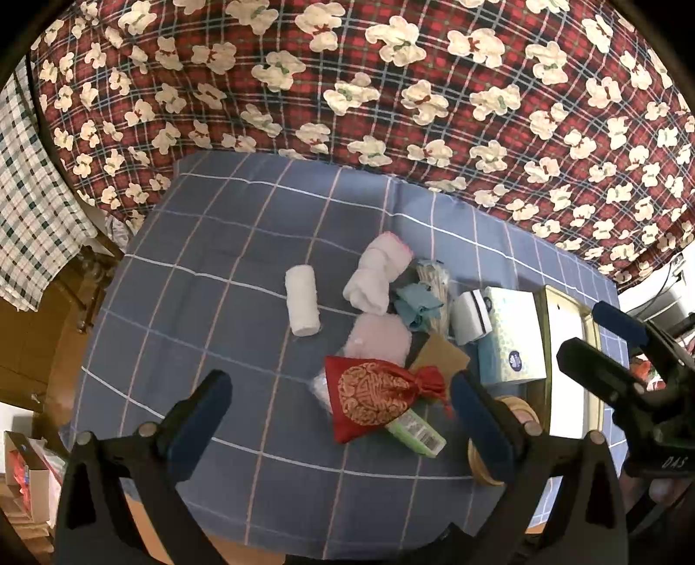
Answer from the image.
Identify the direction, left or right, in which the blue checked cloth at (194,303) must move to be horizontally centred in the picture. Right.
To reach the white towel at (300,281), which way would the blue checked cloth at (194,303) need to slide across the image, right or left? Right.
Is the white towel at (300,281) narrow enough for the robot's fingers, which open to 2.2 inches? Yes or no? Yes.
